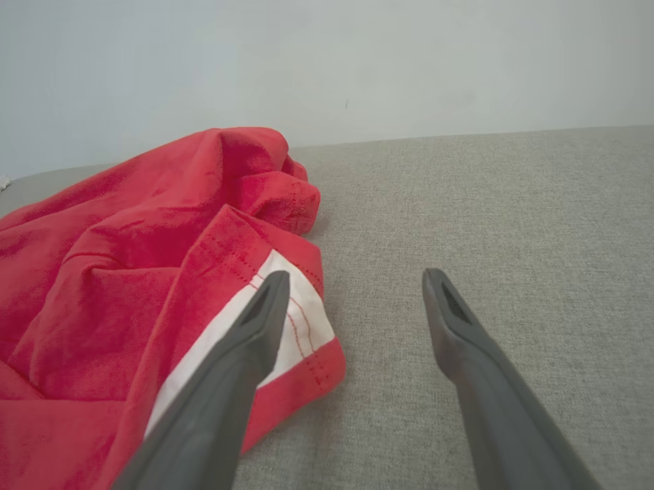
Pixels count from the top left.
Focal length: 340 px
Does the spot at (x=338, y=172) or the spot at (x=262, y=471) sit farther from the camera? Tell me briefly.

The spot at (x=338, y=172) lies farther out.

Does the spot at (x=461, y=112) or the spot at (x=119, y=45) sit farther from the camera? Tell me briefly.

The spot at (x=119, y=45) lies farther out.

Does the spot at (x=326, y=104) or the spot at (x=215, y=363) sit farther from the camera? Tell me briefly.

The spot at (x=326, y=104) lies farther out.

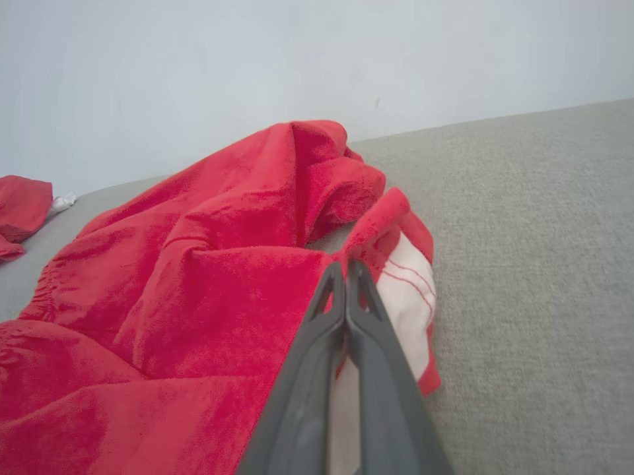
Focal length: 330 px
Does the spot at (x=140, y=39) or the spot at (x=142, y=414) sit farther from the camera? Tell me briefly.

The spot at (x=140, y=39) lies farther out.

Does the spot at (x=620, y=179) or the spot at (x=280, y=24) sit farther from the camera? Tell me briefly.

The spot at (x=280, y=24) lies farther out.

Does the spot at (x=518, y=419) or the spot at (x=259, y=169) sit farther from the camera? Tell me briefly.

The spot at (x=259, y=169) lies farther out.

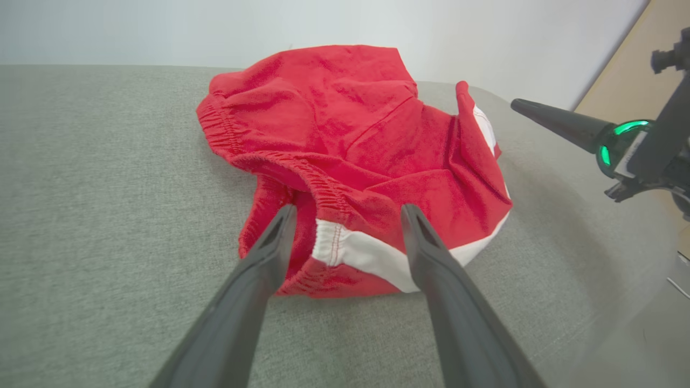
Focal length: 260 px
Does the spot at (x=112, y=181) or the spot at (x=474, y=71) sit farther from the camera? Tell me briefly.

The spot at (x=474, y=71) lies farther out.

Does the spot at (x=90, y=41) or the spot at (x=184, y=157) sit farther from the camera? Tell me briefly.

The spot at (x=90, y=41) lies farther out.

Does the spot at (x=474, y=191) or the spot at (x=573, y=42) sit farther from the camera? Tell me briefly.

The spot at (x=573, y=42) lies farther out.

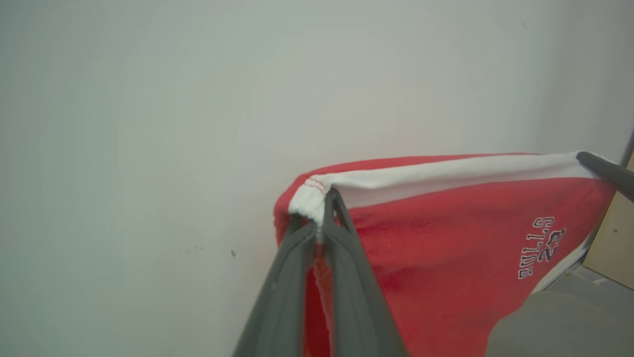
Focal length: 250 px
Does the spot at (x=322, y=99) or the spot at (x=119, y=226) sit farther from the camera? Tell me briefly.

The spot at (x=322, y=99) lies farther out.

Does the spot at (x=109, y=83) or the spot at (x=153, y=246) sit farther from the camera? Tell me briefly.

The spot at (x=153, y=246) lies farther out.

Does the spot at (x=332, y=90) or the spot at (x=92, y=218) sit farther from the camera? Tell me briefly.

The spot at (x=332, y=90) lies farther out.

